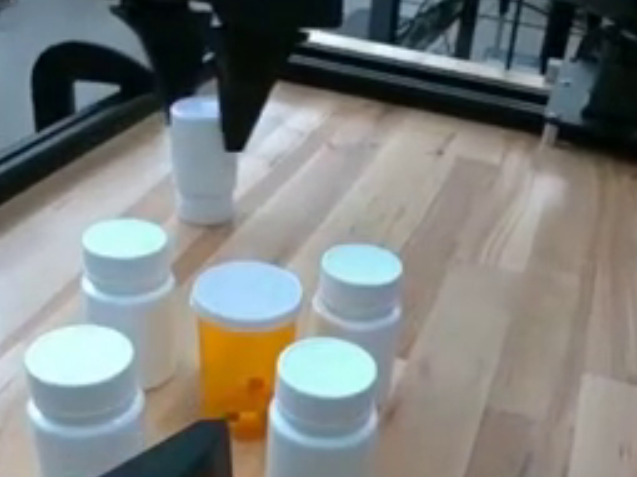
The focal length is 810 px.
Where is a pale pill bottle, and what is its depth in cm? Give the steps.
Position in the image: (88, 405)
Endpoints: (31, 419), (144, 398)
Apparent size = √((144 - 31)² + (419 - 398)²) = 115 px
True size ≈ 3.7 cm
Depth = focal length · true size / apparent size = 810 · 3.7 / 115 = 26.1 cm
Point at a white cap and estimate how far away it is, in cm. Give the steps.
Position in the image: (83, 355)
Endpoints: (30, 379), (134, 363)
Apparent size = √((134 - 30)² + (379 - 363)²) = 105 px
True size ≈ 3.3 cm
Depth = focal length · true size / apparent size = 810 · 3.3 / 105 = 25.5 cm
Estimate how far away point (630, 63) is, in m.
0.675
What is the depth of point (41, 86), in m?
0.641
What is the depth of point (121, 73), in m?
0.638
